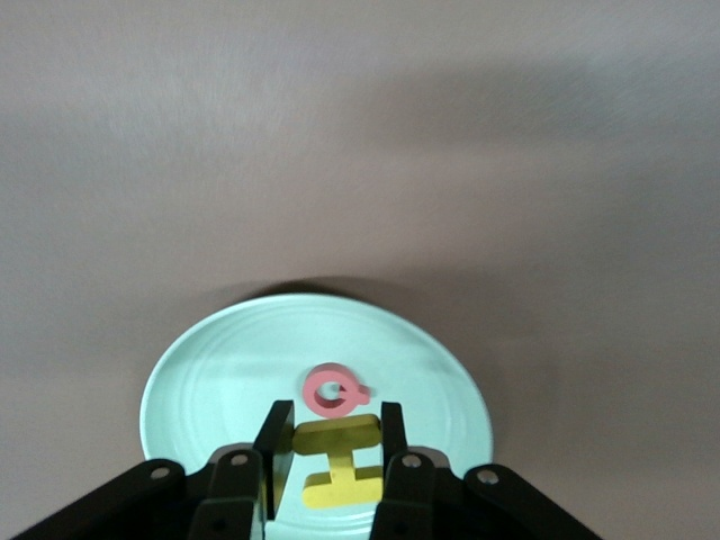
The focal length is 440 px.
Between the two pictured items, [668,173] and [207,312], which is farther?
[207,312]

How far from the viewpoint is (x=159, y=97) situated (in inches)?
8.15

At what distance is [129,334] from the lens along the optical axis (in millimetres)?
255

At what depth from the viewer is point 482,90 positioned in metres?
0.201

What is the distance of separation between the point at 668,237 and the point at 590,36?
0.356 feet

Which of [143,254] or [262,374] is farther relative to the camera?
[262,374]

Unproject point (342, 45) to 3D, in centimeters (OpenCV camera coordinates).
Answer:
(-1.0, -10.4, 19.6)

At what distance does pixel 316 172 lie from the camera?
217 millimetres

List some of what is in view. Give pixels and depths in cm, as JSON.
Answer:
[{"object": "pink letter", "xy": [334, 389], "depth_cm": 25.8}, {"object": "mint plate", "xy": [203, 370], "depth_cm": 25.3}]

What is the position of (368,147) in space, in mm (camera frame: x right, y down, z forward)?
(2, -62, 212)

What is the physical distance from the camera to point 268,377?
10.16 inches

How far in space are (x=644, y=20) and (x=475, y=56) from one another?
73mm

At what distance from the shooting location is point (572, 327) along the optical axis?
0.799 ft

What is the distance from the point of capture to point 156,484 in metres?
0.104

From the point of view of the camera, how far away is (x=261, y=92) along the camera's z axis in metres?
0.205

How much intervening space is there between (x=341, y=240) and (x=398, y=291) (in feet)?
0.140

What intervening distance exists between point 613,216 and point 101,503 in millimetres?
237

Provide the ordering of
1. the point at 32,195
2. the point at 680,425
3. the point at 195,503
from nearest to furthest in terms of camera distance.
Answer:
1. the point at 195,503
2. the point at 32,195
3. the point at 680,425
